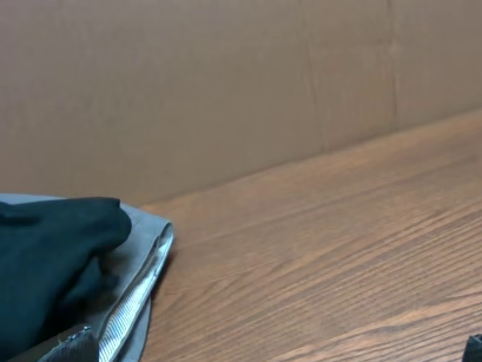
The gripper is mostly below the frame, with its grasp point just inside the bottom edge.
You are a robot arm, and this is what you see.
gripper approach offset of the black cloth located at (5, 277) (meters) = 0.147
the black cloth side relative to gripper (left/right) = left
